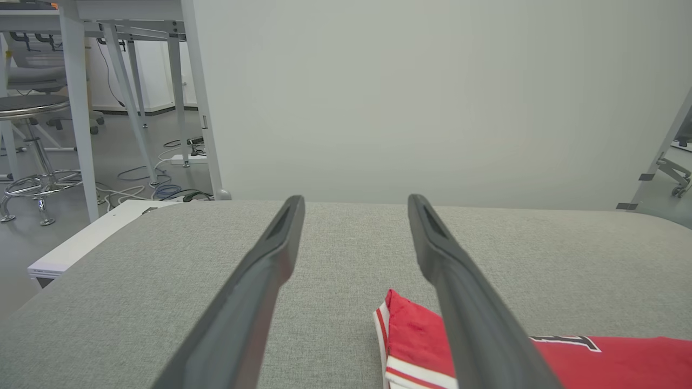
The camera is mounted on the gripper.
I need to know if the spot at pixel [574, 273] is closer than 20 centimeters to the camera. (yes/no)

no

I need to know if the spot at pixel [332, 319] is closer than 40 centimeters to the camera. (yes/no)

yes

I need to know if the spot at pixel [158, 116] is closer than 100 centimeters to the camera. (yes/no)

no

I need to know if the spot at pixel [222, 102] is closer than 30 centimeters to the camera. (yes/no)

no

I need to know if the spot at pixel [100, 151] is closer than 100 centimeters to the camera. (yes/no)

no

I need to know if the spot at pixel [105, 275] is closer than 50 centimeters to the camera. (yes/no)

yes

